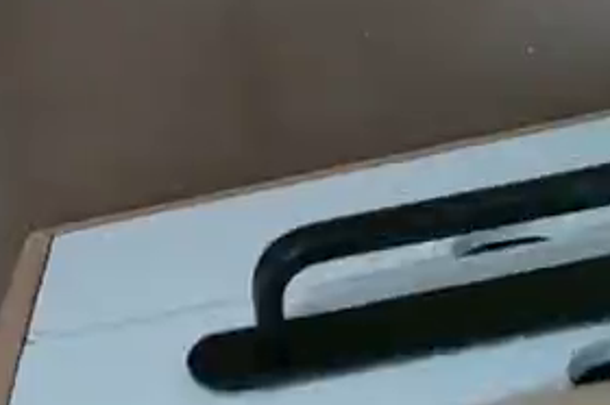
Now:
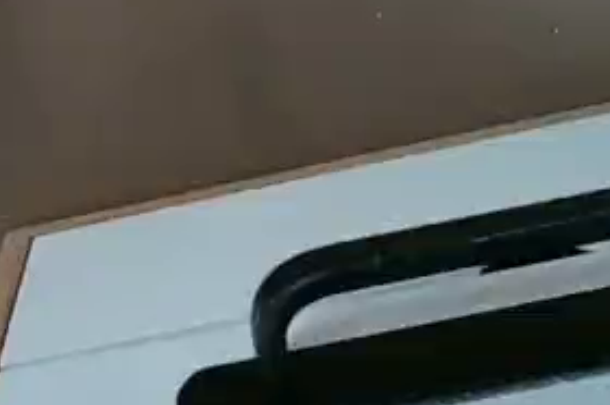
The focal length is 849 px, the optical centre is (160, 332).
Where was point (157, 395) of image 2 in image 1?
[168, 358]
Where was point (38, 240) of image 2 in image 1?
[58, 238]
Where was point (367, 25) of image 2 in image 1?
[358, 43]
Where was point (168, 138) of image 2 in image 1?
[178, 145]
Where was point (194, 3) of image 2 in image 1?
[203, 23]
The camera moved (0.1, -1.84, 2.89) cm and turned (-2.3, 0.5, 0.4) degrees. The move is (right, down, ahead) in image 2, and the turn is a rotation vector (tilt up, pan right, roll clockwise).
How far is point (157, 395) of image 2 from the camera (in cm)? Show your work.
Same point in image 1: (168, 358)
Lens distortion: small
Without the rotation = (168, 358) rotated by (2.3, -0.5, -0.4) degrees = (161, 324)
Shift in y = 324 - 395 = -71 px
Pixels from centre = 324 - 332 = -8 px
Depth = (focal length * move down - pixels from centre * move ahead) / shift = (849 * (-1.84) - (-8) * 2.89) / (-71) = (-1562.16 - (-23.12)) / (-71) = -1539.04 / (-71) = 21.7 cm
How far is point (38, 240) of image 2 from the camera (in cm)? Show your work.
Same point in image 1: (58, 238)
Lens distortion: small
Without the rotation = (58, 238) rotated by (2.3, -0.5, -0.4) degrees = (49, 204)
Shift in y = 204 - 240 = -36 px
Pixels from centre = 204 - 332 = -128 px
Depth = (focal length * move down - pixels from centre * move ahead) / shift = (849 * (-1.84) - (-128) * 2.89) / (-36) = (-1562.16 - (-369.92)) / (-36) = -1192.24 / (-36) = 33.1 cm
